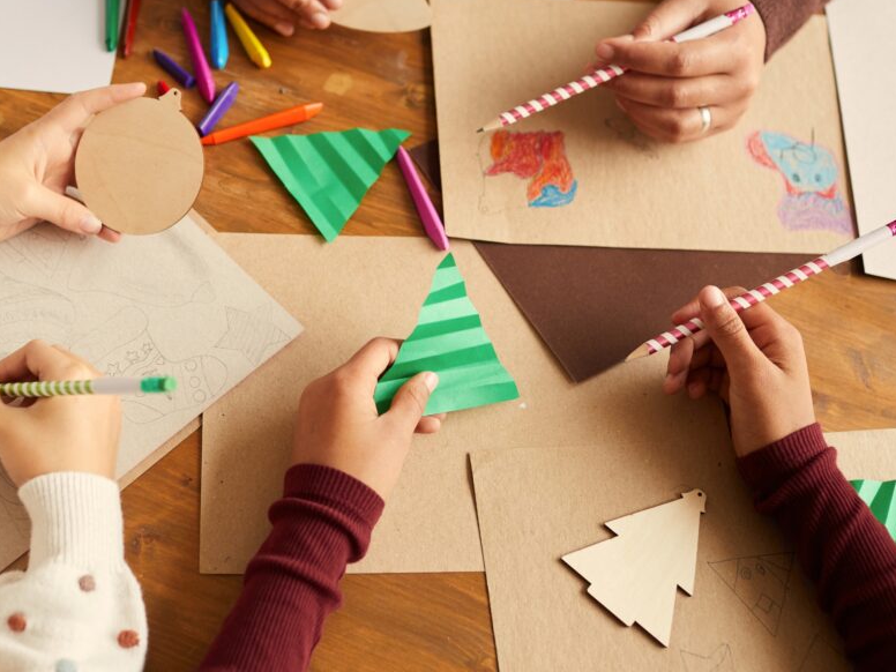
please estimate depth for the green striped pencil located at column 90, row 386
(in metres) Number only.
0.754
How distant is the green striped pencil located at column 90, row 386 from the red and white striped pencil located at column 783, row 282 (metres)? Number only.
0.422
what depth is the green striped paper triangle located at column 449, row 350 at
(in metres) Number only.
0.868
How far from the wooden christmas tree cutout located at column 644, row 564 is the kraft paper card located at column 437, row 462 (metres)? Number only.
0.130
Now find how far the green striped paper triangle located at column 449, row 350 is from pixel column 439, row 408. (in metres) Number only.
0.036
